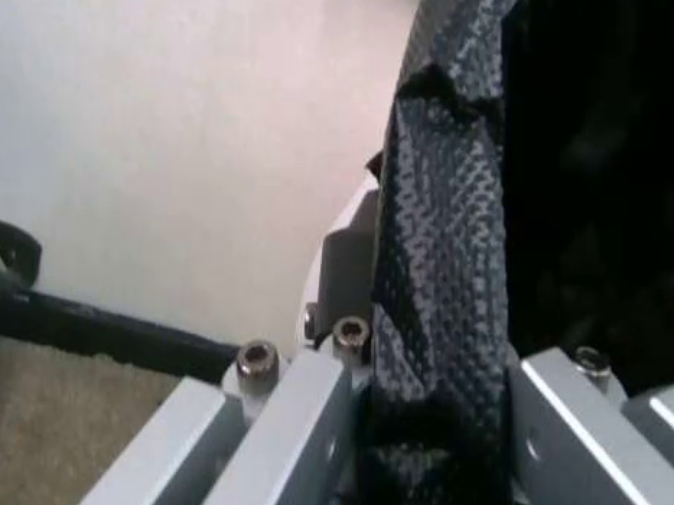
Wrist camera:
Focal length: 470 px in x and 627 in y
farther from camera: point 212,362 or point 54,237?
Answer:
point 212,362
farther from camera: point 129,276 or point 72,85?
Answer:
point 129,276
farther from camera: point 146,147 or point 91,384?
Answer:
point 91,384
what's the real distance point 72,85 to point 91,384
Measure in millimeters. Roughly is fine. Say it as you would aloud.
Answer:
two hundred forty millimetres
Straight-line distance, point 212,362 to point 221,106? Measure in millimeters. Roughly is fine. Say it as you would aloud.
Answer:
two hundred thirty-two millimetres
Estimate depth: point 221,106. Measure in millimeters. Roughly is fine. Say it as you would aloud.
Answer:
three hundred eighty-four millimetres
